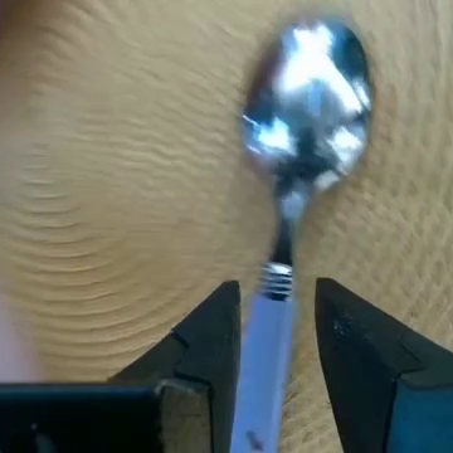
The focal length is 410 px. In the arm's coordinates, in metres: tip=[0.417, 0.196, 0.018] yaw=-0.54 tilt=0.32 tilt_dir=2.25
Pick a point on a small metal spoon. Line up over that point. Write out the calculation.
Small metal spoon: pixel (308, 107)
Going straight down, the gripper lands at: (288, 280)
Error right in the picture ≈ 0.004 m
Error up in the picture ≈ 0.049 m
Picture right, in the arm's axes = (cos(yaw), sin(yaw)) = (cos(-0.54), sin(-0.54)) = (0.858, -0.514)
Picture up, in the arm's axes = (-sin(yaw), cos(yaw)) = (0.514, 0.858)
Move = error right × picture right + error up × picture up = 0.004 × (0.858, -0.514) + 0.049 × (0.514, 0.858) = (0.029, 0.040) m
New position = tip + move = (0.417, 0.196) + (0.029, 0.040) = (0.446, 0.236) m
Length of the move = √(0.029² + 0.040²) = 0.049 m
Already lined up (within 0.02 m)? 0.049 ≥ 0.02, so no
